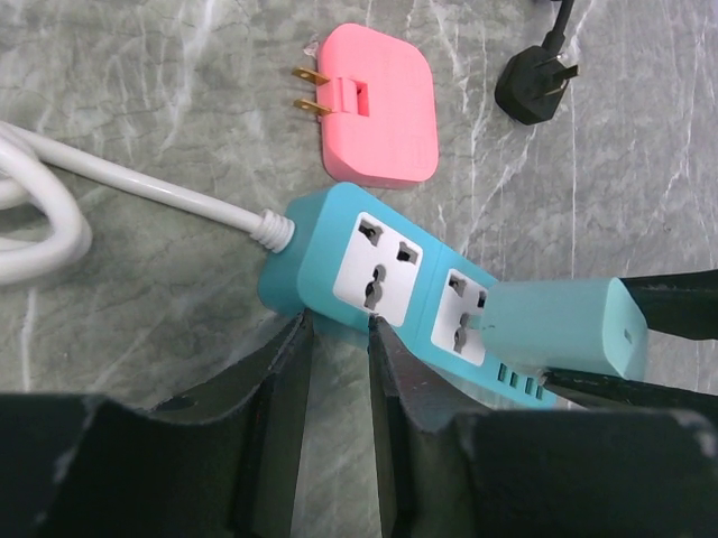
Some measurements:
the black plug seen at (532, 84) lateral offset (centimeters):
10 to the right
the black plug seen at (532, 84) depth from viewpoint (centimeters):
25
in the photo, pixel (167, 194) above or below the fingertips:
above
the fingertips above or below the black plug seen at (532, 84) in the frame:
below
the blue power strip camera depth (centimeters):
14
